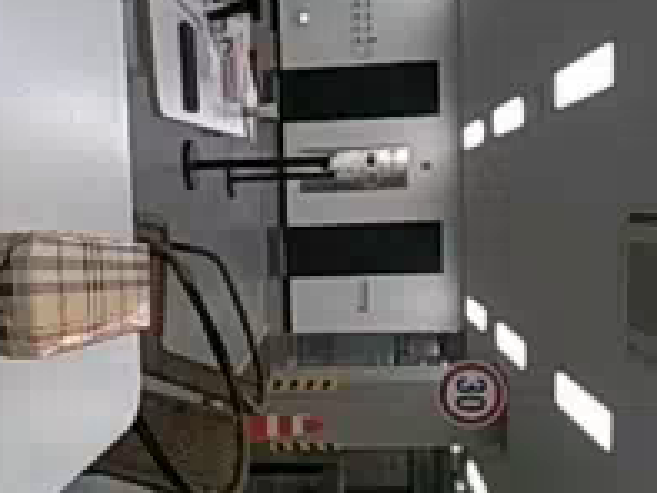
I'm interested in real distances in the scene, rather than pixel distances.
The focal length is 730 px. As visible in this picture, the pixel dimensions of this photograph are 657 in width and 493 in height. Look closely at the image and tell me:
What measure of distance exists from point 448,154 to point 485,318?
7.538 feet

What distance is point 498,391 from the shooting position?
4.786 meters

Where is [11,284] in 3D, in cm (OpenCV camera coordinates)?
(-7.3, 0.9, 16.0)

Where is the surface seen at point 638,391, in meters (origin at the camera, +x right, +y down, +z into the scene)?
(1.828, 0.867, 4.412)

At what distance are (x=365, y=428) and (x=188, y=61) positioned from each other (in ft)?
23.064

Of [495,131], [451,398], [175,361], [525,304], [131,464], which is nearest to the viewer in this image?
[131,464]

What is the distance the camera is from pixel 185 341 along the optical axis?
4.955 meters

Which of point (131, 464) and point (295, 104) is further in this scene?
point (295, 104)

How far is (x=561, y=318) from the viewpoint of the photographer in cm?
585.5

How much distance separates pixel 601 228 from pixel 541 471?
8.686ft

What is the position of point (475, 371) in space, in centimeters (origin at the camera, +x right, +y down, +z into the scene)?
(94.4, 82.0, 478.0)

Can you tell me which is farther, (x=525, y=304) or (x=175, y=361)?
(x=525, y=304)

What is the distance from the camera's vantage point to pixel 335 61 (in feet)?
31.967

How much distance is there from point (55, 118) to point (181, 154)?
4606 mm

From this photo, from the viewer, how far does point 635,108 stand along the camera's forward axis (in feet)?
14.509

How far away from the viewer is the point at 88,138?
51.9cm

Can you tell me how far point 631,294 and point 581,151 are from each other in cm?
132.6

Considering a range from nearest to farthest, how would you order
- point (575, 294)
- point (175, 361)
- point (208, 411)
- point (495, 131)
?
point (208, 411), point (175, 361), point (575, 294), point (495, 131)

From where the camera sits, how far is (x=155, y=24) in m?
1.108

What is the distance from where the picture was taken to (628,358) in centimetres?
456.0

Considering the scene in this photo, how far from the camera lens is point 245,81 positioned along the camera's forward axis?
1.797 metres

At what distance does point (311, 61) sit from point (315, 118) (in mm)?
742

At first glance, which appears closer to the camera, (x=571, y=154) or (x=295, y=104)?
(x=571, y=154)
